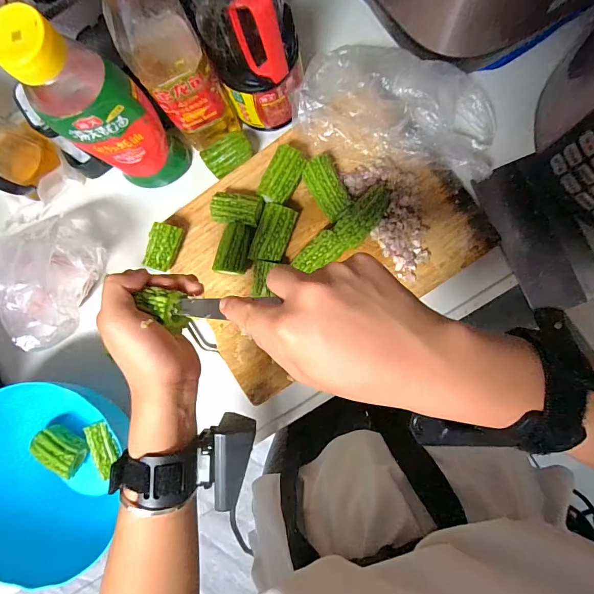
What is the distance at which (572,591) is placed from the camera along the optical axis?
0.620ft

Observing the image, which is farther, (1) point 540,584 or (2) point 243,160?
(2) point 243,160

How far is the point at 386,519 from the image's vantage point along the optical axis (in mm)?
298

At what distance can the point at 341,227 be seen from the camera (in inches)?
16.80

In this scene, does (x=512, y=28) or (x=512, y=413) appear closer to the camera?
(x=512, y=413)

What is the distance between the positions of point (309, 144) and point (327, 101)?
5.7 cm

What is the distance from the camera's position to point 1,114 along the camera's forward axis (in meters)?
0.481

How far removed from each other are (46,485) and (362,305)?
1.745 feet

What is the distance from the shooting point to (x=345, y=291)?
17.9 cm

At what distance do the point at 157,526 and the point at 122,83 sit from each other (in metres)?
0.392

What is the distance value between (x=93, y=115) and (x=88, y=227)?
0.204 meters

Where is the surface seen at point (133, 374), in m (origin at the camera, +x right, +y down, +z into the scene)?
(-0.115, 0.054, 0.252)

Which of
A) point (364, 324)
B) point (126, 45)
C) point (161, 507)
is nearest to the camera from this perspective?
point (364, 324)

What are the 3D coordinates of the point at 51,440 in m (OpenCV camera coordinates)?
(-0.315, 0.184, 0.461)

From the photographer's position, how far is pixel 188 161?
1.685 feet

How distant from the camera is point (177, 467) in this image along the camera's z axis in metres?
0.263

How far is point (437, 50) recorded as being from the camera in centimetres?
42.0

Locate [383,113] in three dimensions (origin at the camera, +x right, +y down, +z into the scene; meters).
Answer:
(0.106, -0.227, 0.445)

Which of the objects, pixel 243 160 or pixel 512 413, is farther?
pixel 243 160

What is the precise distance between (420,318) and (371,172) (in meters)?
0.312

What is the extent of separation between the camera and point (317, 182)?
0.436 meters

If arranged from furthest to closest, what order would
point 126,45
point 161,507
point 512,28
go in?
point 512,28 > point 126,45 > point 161,507

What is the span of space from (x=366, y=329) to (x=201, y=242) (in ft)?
1.177
